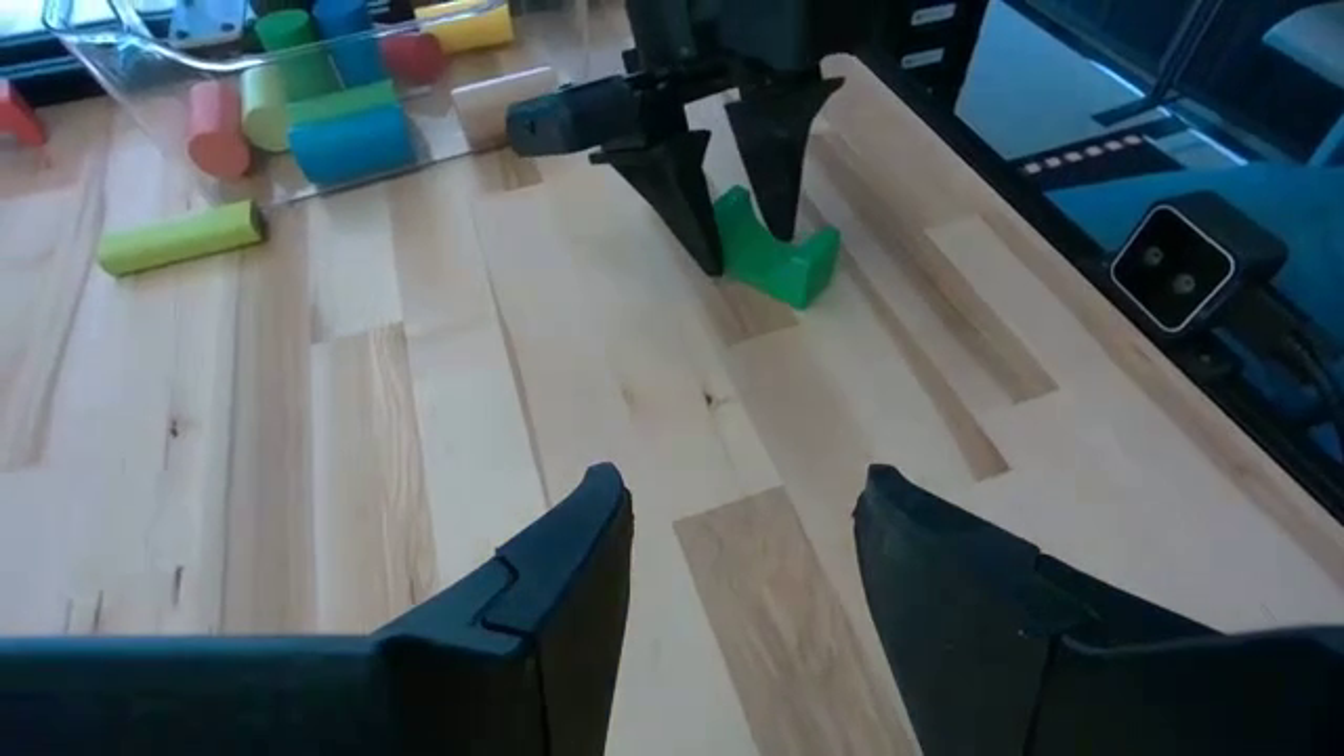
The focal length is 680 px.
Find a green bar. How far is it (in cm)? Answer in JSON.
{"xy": [351, 101], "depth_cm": 38.9}
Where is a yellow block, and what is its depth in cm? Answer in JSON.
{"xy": [458, 30], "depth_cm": 46.6}
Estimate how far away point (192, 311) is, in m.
0.338
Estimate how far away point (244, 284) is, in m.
0.349
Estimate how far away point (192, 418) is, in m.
0.298
